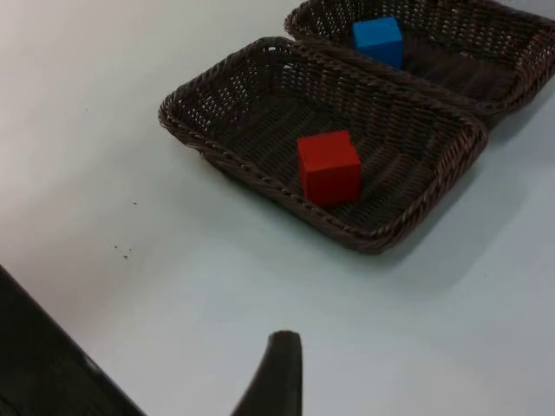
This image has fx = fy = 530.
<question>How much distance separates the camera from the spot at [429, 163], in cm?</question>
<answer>53.9 cm</answer>
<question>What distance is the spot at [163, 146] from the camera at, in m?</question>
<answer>0.602 m</answer>
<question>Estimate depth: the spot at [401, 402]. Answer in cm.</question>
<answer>39.6 cm</answer>
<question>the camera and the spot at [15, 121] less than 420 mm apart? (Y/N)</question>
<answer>N</answer>
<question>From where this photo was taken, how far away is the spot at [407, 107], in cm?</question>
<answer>53.8 cm</answer>
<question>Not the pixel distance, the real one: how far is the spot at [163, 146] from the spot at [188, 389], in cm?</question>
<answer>29.5 cm</answer>
